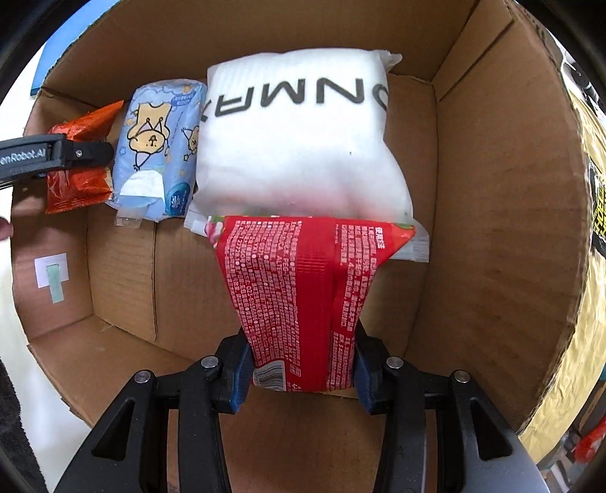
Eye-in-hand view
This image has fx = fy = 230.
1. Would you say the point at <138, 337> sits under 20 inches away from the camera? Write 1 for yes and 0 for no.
1
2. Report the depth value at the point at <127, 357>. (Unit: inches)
Maybe 5.7 inches.
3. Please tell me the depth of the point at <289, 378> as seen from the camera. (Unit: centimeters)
Somewhere near 9.6 centimeters.
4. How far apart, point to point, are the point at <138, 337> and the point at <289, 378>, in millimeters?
It comes to 168 millimeters.
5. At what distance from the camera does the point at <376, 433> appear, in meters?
I'd say 0.112 meters.
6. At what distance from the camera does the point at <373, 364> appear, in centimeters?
The point at <373, 364> sits about 7.5 centimeters away.
